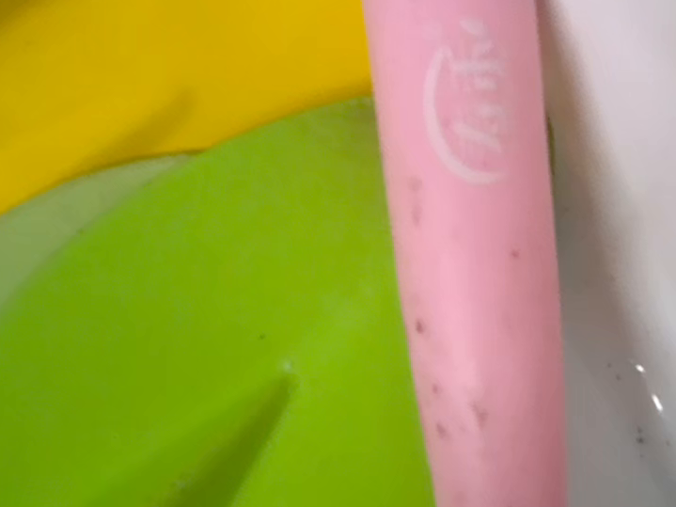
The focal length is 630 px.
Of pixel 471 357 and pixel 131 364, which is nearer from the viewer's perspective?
pixel 471 357

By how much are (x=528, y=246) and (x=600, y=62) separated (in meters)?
0.024

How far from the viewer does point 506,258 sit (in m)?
0.076

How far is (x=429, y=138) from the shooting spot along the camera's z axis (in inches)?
2.97

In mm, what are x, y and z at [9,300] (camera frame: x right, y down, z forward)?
(-43, 6, 106)

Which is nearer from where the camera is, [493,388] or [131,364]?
[493,388]

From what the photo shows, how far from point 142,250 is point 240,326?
17 mm

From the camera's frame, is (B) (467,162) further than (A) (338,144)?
No

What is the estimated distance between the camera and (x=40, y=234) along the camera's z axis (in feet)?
0.364

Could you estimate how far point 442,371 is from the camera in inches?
3.15

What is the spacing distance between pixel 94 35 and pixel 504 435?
3.22 inches

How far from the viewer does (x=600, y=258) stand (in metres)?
0.089

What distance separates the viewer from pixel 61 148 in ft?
0.374

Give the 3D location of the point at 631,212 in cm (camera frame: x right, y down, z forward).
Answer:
(4.1, -0.6, 8.1)

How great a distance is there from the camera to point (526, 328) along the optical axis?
7.7 centimetres

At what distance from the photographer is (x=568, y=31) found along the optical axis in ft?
0.248

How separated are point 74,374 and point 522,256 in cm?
6.5

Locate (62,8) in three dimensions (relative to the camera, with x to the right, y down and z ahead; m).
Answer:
(-0.037, -0.033, 0.108)

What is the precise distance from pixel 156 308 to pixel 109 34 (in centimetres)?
3.9

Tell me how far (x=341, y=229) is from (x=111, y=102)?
0.040m

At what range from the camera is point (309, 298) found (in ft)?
0.332
